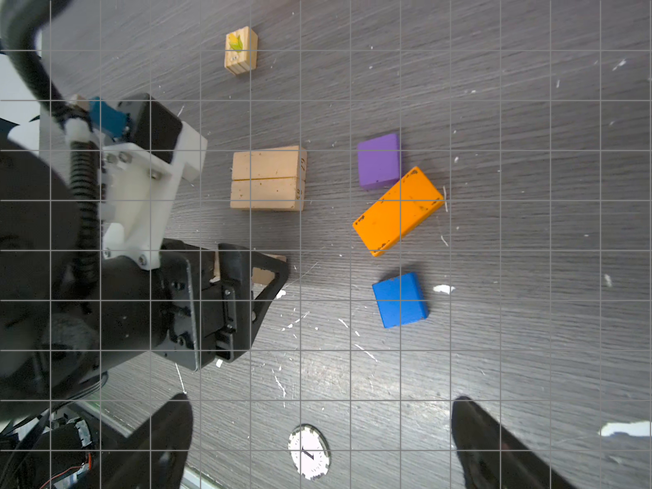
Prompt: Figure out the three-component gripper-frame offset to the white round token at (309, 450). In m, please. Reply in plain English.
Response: 0.008 m left, 0.156 m down and 0.076 m forward to reach the white round token at (309, 450).

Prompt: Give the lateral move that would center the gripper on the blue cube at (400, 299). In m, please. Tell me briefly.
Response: Probably 0.055 m right.

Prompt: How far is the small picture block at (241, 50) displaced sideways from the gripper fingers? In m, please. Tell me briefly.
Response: Best guess: 0.072 m left.

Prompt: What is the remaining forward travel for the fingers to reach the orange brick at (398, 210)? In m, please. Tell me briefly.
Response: Around 0.119 m forward.

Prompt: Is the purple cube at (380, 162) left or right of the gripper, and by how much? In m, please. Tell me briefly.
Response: About 0.044 m right.

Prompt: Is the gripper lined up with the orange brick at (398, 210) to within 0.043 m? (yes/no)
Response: no

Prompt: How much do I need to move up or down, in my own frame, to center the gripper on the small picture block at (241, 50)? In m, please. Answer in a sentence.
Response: It's 0.128 m up.

